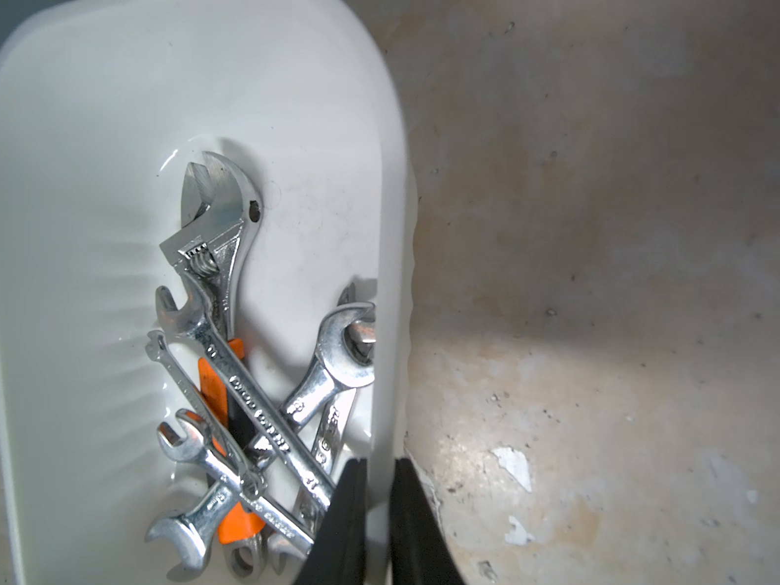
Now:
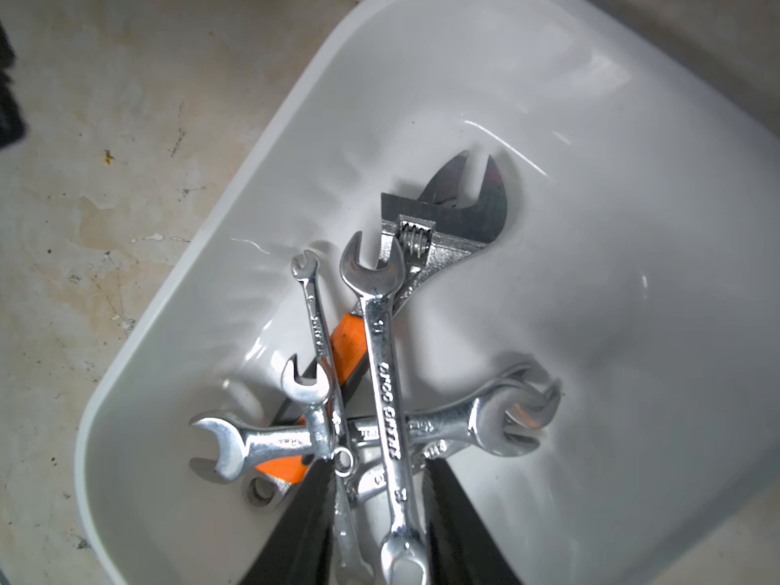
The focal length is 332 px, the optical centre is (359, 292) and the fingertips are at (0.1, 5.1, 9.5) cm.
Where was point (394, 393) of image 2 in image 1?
[256, 396]
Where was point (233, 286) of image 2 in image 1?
[97, 403]
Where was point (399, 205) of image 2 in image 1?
[172, 245]
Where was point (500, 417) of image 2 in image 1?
[348, 348]
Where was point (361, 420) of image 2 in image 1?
[252, 439]
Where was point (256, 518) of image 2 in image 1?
out of view
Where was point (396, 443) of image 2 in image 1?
[281, 438]
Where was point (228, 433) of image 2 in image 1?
[172, 527]
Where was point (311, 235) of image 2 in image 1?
[146, 317]
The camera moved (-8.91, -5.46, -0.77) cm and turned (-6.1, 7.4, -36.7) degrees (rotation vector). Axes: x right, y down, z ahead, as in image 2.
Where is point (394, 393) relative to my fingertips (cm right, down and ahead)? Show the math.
In image 1: (256, 396)
Lens distortion: small
Corrected for the turn = (256, 396) rotated by (6.1, -7.4, 36.7) degrees = (178, 267)
Shift in x = 178 - 394 = -216 px
Pixels from centre = 178 - 359 = -181 px
Depth = (focal length · move right - pixels from centre · move ahead) / shift = (332 · (-8.91) - (-181) · (-0.77)) / (-216) = (-2958.12 - 139.37) / (-216) = -3097.49 / (-216) = 14.3 cm
Right of the camera ≈ 1.5 cm
Down from the camera ≈ 4.1 cm
Offset = (right, down, depth) - fingertips = (1.5, 4.1, 14.3) - (0.1, 5.1, 9.5) = (1.4, -1.0, 4.8) cm
Between the fingers? no
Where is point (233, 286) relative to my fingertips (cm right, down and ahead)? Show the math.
In image 1: (97, 403)
Lens distortion: small
Corrected for the turn = (97, 403) rotated by (6.1, -7.4, 36.7) degrees = (16, 166)
Shift in x = 16 - 233 = -217 px
Pixels from centre = 16 - 359 = -343 px
Depth = (focal length · move right - pixels from centre · move ahead) / shift = (332 · (-8.91) - (-343) · (-0.77)) / (-217) = (-2958.12 - 264.11) / (-217) = -3222.23 / (-217) = 14.8 cm
Right of the camera = (x - centre x) · depth / focal length = (233 - 359) · 14.8 / 332 = -5.6 cm
Down from the camera = (y - centre y) · depth / focal length = (286 - 292) · 14.8 / 332 = -0.3 cm
Offset = (right, down, depth) - fingertips = (-5.6, -0.3, 14.8) - (0.1, 5.1, 9.5) = (-5.7, -5.4, 5.3) cm
Between the fingers? no
